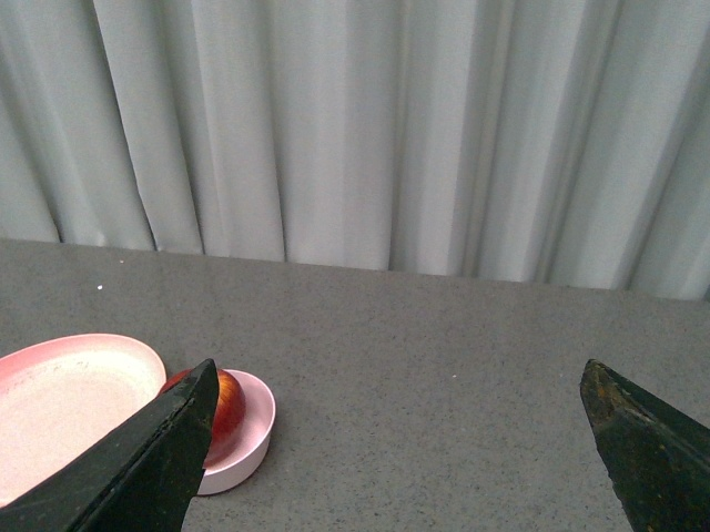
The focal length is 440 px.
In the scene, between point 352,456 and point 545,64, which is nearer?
point 352,456

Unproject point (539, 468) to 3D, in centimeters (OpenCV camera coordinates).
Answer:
(17.0, 18.2, 40.5)

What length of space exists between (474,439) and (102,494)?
0.42 meters

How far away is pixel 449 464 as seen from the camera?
0.41m

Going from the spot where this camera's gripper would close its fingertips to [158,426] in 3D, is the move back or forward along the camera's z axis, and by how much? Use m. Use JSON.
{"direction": "back", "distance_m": 0.024}

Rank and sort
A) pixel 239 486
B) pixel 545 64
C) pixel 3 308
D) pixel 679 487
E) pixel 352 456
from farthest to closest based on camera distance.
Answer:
pixel 3 308 > pixel 545 64 > pixel 352 456 > pixel 239 486 > pixel 679 487

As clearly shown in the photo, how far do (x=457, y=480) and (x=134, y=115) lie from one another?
1.991 ft

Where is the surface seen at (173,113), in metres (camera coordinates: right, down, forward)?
(-0.263, -0.229, 0.635)

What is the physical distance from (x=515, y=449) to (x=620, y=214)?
402 millimetres

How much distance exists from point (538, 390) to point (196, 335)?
42.0 centimetres

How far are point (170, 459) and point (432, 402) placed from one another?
1.395ft

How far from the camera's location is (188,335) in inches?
22.51

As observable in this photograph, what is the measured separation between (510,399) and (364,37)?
0.46 meters

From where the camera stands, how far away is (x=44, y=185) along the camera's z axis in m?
0.75

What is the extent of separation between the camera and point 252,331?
1.895 feet

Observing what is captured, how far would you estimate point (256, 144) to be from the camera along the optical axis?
2.068 ft

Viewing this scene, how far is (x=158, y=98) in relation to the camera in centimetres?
60.7

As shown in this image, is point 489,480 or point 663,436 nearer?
point 663,436

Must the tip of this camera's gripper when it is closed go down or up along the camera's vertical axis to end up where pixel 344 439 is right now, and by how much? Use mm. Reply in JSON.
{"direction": "down", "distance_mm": 143}

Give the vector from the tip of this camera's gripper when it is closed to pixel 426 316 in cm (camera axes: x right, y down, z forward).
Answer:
(8.9, 3.9, 50.6)

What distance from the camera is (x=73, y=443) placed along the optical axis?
0.42 meters

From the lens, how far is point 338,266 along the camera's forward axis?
28.46 inches

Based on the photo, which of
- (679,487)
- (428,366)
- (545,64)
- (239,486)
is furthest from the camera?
(545,64)

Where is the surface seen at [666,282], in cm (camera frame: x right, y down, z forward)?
(48.4, 1.7, 68.3)

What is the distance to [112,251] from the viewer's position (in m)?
0.77

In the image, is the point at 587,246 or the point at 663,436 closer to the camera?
the point at 663,436

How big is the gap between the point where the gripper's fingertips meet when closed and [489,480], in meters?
0.36
